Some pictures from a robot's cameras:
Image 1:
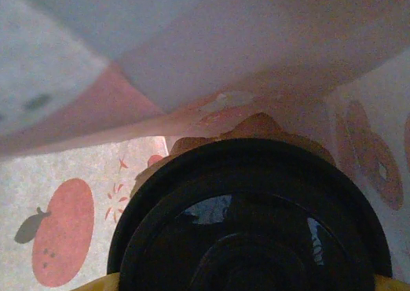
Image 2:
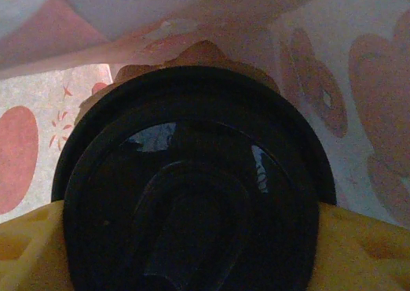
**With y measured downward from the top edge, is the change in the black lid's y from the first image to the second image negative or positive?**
negative

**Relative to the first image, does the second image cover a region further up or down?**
down

